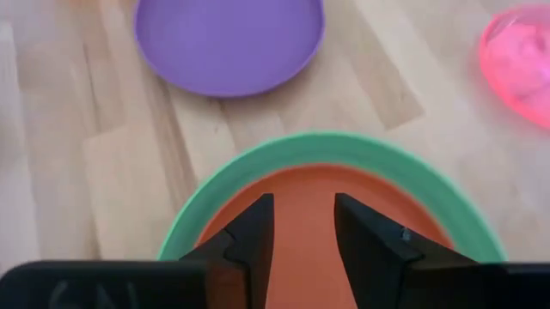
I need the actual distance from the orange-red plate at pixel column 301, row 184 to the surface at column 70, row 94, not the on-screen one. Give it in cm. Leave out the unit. 25.1
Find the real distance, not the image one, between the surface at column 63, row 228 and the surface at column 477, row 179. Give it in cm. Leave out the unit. 38.2
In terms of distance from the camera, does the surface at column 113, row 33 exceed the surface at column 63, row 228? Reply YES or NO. YES
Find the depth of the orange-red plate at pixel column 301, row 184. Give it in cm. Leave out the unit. 23.9
